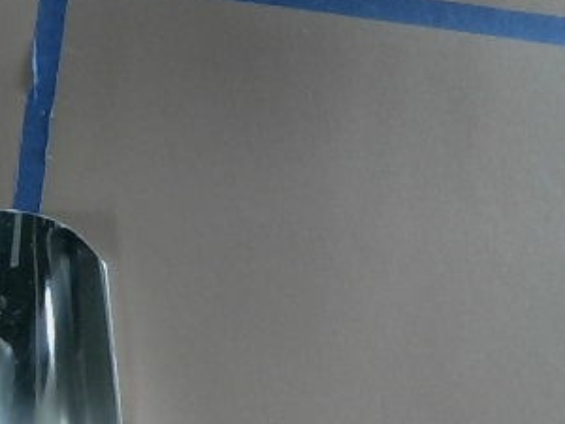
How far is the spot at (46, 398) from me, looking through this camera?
28.5 centimetres.
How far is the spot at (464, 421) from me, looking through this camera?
33.2 centimetres.
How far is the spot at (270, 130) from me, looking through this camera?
31.7 centimetres.
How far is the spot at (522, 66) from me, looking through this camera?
33.3 centimetres.
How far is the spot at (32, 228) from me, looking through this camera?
29.5 centimetres.
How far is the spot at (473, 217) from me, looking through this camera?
33.1 centimetres.
